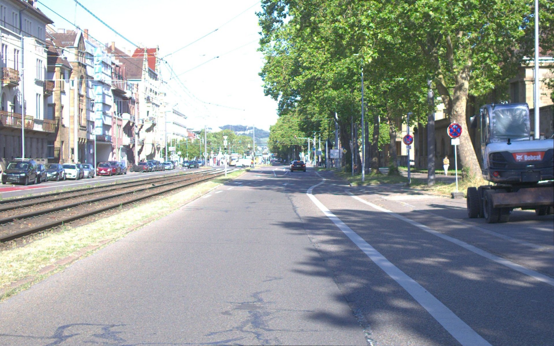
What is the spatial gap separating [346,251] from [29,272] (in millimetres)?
6130

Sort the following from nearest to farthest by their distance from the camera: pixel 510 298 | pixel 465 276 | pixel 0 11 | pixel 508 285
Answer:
1. pixel 510 298
2. pixel 508 285
3. pixel 465 276
4. pixel 0 11

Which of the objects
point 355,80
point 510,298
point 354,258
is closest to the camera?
point 510,298

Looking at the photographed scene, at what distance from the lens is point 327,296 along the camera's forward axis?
11.1 metres

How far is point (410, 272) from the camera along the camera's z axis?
45.2ft

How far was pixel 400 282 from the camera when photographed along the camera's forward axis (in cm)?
1248

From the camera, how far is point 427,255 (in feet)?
54.0

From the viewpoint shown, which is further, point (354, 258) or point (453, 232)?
point (453, 232)

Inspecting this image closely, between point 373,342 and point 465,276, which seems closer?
point 373,342

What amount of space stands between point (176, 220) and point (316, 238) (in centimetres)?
554

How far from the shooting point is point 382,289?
11723 mm

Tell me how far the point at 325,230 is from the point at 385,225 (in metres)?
2.93

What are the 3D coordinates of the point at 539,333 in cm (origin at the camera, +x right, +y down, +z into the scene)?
(240, 148, 898)

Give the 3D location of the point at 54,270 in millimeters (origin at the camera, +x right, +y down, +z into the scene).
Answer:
(-2833, 1291, 12700)

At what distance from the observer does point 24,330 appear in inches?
342

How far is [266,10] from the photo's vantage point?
1705 inches

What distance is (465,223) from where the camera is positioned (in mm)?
24293

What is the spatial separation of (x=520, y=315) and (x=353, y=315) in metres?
1.77

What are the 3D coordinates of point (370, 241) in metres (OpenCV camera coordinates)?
(1.80, 1.37, 18.81)

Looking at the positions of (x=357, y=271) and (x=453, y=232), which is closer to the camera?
(x=357, y=271)

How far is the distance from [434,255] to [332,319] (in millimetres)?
7220

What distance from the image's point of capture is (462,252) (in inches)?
681

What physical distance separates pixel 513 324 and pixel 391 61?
110 feet
